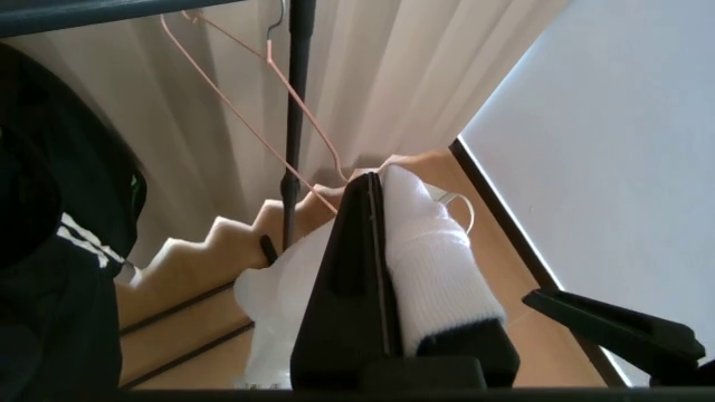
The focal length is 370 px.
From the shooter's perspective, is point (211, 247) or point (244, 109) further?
point (211, 247)

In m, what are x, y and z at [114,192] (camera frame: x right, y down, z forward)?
(-0.392, -0.013, 0.597)

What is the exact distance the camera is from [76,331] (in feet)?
1.558

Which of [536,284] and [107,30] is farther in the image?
[536,284]

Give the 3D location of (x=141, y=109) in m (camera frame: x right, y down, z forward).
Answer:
(-0.407, -0.174, 0.699)

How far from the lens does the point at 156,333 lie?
1196mm

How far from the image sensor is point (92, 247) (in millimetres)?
473

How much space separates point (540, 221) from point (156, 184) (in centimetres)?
134.1

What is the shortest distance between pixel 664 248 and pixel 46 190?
1.416 metres

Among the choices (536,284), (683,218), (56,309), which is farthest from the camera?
(536,284)

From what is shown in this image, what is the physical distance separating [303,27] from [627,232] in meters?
1.236

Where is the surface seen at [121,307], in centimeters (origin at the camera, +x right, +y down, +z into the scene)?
(-77.3, 35.9, 120.9)

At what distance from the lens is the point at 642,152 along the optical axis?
1.021 metres

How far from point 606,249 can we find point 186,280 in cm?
145.5

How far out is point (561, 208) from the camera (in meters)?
1.330

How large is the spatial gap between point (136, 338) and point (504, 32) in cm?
149.5

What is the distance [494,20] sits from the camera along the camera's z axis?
3.256 ft

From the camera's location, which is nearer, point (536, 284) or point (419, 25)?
point (419, 25)

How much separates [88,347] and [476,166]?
1.528 m

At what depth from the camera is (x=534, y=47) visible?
120.6 cm

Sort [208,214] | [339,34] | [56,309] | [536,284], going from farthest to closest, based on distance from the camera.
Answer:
[536,284], [208,214], [339,34], [56,309]

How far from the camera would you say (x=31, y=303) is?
0.387 meters

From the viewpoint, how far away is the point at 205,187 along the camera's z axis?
1.130 m
